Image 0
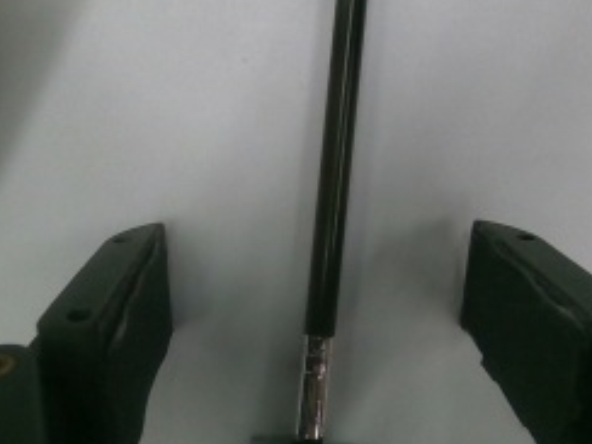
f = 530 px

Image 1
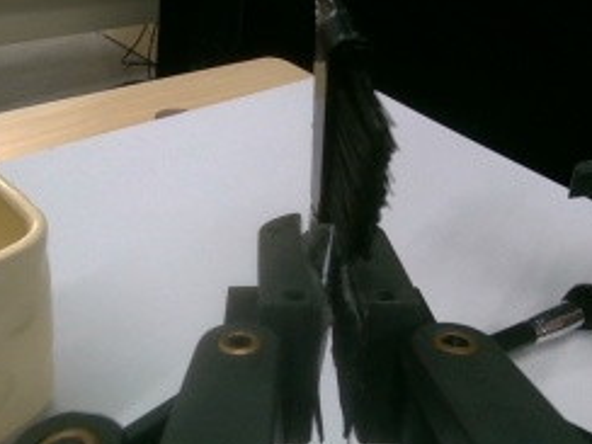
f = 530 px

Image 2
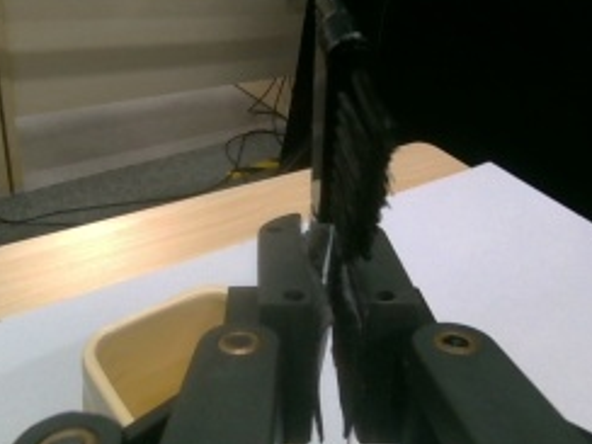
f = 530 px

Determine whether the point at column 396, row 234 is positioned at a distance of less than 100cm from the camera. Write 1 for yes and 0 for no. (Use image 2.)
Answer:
1
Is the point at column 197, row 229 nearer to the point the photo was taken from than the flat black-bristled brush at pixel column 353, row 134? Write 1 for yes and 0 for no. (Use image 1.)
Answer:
0
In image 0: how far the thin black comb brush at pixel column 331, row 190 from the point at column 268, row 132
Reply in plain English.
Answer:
Roughly 1.7cm.
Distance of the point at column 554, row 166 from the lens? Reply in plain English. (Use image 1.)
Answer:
About 102.9cm.
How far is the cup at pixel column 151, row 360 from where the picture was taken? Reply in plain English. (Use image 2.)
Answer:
The camera is 25.0cm from the cup at pixel column 151, row 360.
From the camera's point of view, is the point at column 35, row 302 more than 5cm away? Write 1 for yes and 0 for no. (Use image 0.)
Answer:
1
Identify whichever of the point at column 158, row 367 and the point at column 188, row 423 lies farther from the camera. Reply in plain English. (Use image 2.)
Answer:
I think the point at column 158, row 367.
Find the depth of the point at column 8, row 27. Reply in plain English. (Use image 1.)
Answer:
142.6cm from the camera.
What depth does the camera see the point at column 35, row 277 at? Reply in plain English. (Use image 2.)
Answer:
That's 40.4cm.
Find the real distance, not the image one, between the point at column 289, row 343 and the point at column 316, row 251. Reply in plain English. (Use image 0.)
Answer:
I'd say 2.0cm.
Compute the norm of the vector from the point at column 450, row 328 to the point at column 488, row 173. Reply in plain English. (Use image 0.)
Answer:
It's about 3.2cm.
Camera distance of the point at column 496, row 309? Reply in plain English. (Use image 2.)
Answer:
I'd say 46.2cm.
